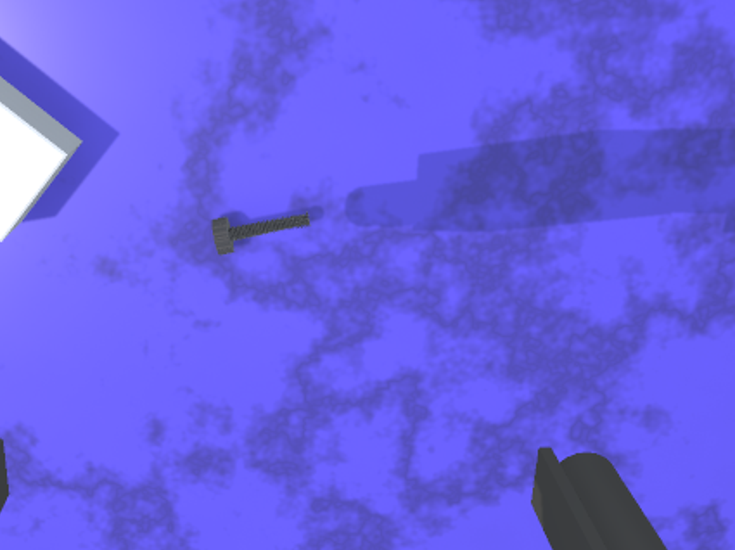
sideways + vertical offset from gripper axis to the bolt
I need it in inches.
0.4in left / 0.2in up.
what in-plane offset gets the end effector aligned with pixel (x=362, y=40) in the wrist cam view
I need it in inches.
1.1in right / 2.5in up.
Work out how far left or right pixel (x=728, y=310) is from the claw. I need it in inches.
6.1in right.
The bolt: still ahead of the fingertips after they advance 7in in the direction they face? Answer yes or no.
No.
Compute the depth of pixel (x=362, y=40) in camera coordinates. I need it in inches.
Approximately 10.6in.
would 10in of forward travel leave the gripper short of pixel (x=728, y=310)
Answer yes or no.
No.
